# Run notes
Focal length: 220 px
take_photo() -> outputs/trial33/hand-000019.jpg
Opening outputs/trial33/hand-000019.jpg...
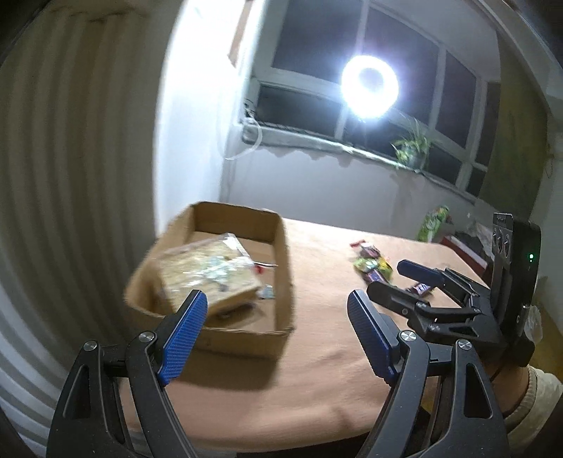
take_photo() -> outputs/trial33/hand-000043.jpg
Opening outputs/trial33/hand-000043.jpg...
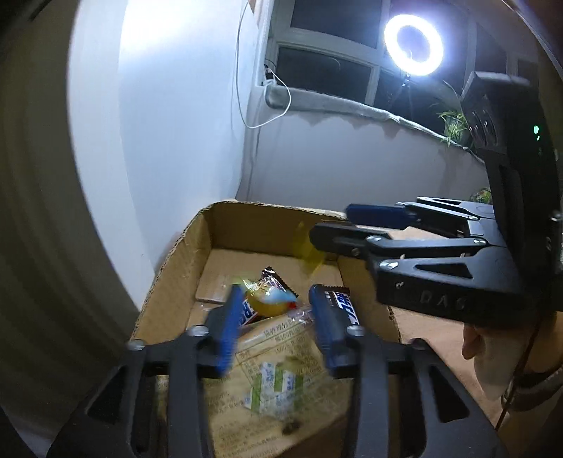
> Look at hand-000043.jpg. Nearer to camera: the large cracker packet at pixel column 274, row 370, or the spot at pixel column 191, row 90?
large cracker packet at pixel column 274, row 370
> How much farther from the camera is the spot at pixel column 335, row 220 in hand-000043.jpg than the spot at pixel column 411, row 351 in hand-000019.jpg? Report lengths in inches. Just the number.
6.7
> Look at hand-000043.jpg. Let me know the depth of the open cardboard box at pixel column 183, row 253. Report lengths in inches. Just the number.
6.9
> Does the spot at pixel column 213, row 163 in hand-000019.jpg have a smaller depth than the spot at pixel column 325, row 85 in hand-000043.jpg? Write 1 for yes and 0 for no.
1
